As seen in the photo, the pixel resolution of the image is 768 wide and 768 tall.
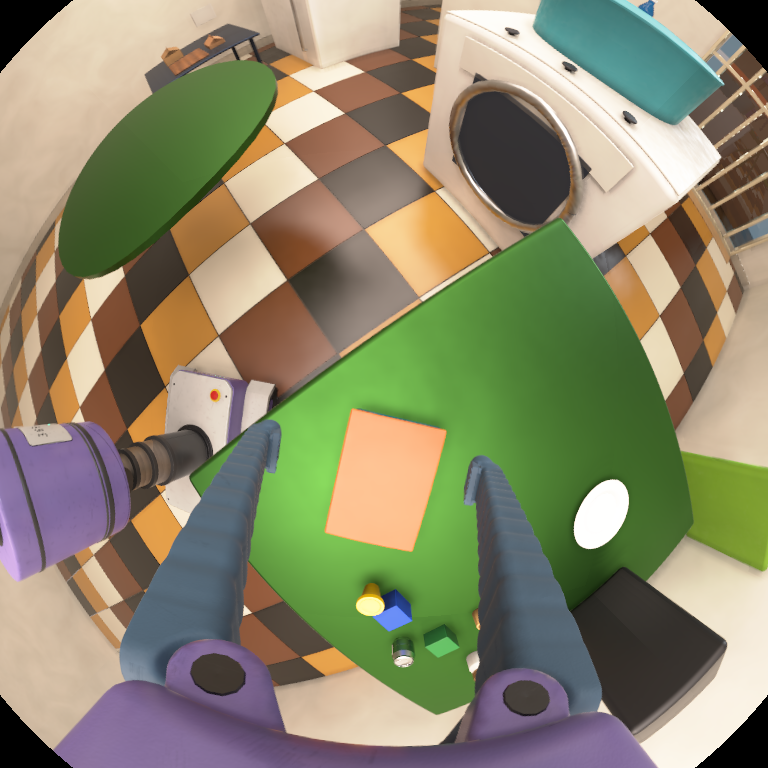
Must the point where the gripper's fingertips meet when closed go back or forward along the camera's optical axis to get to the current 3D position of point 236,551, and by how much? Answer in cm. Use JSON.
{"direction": "back", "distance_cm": 21.9}

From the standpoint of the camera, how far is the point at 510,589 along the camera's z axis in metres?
0.072

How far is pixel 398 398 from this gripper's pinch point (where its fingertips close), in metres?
0.175

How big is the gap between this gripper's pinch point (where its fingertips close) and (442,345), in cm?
23.7

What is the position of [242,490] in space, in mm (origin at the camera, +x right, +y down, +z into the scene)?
(-64, 48, 119)

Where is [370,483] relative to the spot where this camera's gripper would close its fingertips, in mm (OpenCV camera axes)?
(-9, 64, 121)

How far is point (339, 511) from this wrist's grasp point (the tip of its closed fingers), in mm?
173

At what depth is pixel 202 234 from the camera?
3.936 ft

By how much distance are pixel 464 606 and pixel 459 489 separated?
256mm

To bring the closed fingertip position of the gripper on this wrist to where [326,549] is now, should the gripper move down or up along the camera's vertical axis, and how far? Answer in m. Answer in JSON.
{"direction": "down", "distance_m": 0.205}

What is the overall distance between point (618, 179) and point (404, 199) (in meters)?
0.952

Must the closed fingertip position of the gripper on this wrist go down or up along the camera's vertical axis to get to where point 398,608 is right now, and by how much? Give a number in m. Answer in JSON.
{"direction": "down", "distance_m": 0.294}

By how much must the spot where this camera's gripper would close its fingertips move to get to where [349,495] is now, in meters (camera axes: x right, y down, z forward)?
(-0.040, 0.084, 0.121)

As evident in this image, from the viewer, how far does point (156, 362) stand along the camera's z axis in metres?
1.187

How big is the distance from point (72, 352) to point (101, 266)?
1.554 metres

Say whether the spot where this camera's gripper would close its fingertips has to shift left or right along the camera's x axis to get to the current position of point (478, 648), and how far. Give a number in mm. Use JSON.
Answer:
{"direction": "right", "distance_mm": 42}

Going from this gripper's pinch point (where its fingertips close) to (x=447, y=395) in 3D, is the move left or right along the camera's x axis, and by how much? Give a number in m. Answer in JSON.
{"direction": "right", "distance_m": 0.109}

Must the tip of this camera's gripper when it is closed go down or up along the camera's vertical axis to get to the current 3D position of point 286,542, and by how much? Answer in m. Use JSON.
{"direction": "down", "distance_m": 0.198}

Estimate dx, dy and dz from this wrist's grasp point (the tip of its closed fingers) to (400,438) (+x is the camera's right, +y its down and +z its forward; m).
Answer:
(0.034, -0.002, 0.122)

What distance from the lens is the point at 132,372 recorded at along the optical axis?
1.189 metres
